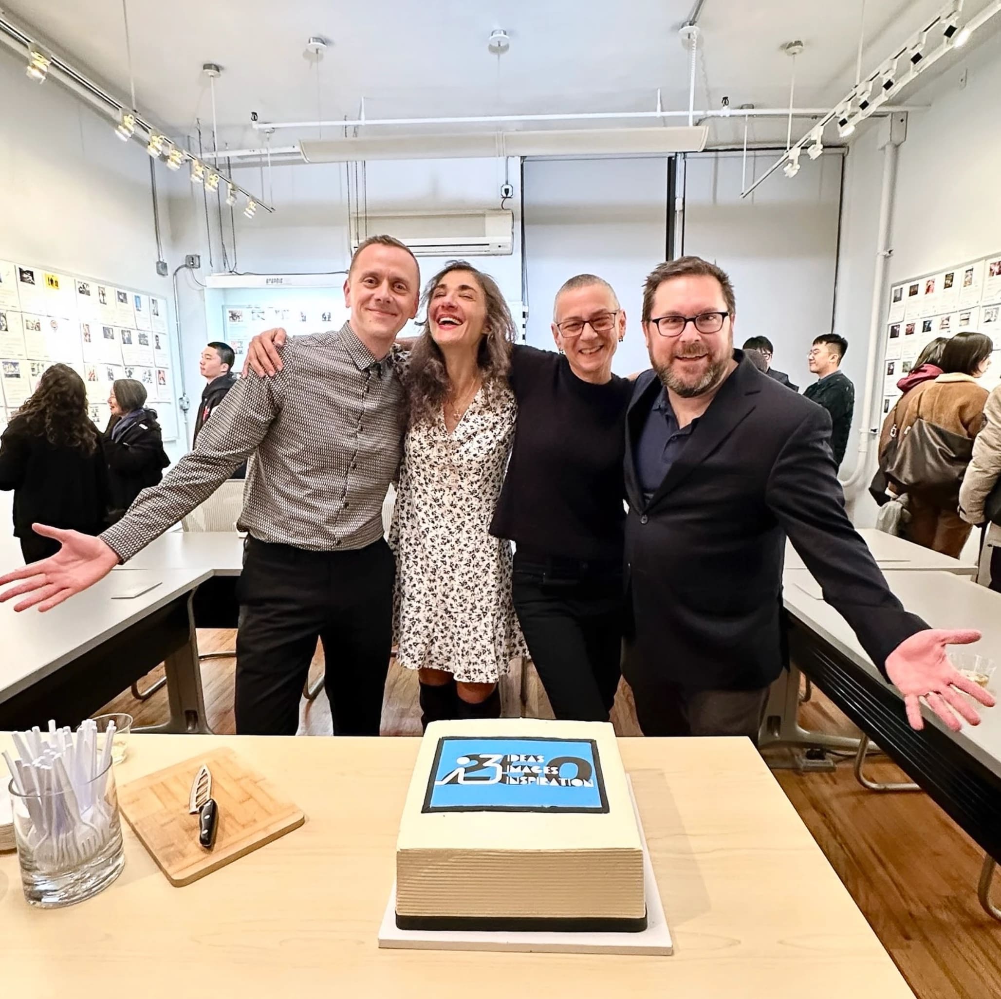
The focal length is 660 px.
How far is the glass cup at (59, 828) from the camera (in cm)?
78.2
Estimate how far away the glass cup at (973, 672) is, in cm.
142.9
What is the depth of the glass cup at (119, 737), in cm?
113.6
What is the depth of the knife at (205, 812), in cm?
92.1
